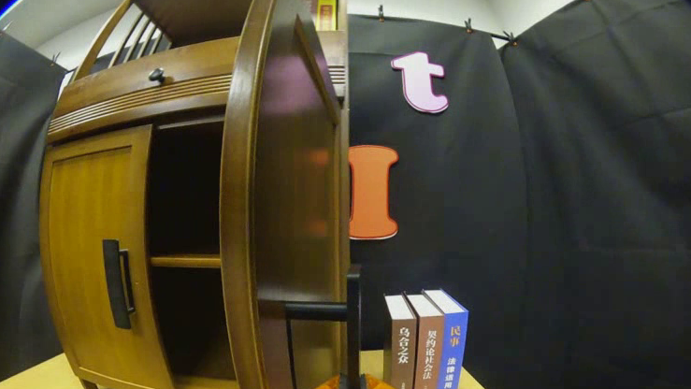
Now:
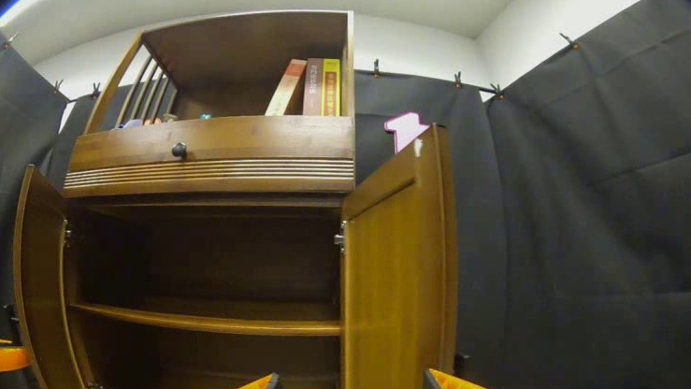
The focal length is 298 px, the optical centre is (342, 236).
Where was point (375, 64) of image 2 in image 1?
[379, 10]
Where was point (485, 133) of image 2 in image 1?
[500, 76]
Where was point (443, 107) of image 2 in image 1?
[453, 49]
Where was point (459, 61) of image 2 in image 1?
[470, 13]
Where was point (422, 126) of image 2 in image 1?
[431, 65]
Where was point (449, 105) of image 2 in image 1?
[459, 48]
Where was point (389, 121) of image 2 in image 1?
[395, 59]
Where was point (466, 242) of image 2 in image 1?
[482, 186]
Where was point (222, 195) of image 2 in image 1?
[199, 114]
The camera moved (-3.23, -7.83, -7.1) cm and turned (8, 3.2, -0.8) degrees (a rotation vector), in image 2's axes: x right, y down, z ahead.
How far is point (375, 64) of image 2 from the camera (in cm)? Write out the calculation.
In image 1: (379, 10)
Lens distortion: too large to triangulate
Estimated depth: about 117.3 cm
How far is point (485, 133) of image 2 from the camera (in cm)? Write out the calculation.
In image 1: (500, 76)
Lens distortion: too large to triangulate
Estimated depth: about 112.4 cm
